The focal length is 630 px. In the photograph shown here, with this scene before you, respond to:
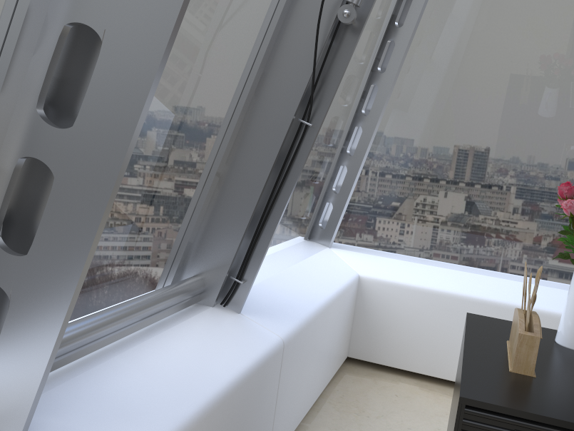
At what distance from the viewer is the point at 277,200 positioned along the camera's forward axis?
2606mm

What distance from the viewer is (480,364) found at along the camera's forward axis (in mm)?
1937

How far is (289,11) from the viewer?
245cm

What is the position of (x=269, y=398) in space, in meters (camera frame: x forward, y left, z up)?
(2.58, 0.07, -0.75)

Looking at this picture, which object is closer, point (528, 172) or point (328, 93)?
point (328, 93)

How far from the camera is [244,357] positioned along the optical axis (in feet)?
7.63

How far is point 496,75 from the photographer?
13.3 feet

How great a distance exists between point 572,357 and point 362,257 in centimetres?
242

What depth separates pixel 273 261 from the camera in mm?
3809

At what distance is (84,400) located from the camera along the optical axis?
1.67m

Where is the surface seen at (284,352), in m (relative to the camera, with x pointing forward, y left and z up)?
(2.69, 0.01, -0.58)

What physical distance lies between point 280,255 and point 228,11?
218 centimetres

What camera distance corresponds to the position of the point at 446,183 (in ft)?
14.5

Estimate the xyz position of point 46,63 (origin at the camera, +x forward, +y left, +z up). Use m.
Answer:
(1.31, 0.50, 0.31)

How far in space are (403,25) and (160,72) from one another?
308cm

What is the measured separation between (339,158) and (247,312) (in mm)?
2051

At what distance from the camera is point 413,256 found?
468 cm

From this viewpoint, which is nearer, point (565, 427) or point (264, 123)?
point (565, 427)

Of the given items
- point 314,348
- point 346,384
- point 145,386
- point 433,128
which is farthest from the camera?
point 433,128

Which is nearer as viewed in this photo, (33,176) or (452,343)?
(33,176)

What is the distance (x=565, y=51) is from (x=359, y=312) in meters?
2.10

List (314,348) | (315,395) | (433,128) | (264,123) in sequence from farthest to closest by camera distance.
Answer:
1. (433,128)
2. (315,395)
3. (314,348)
4. (264,123)

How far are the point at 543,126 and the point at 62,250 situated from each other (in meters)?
3.52
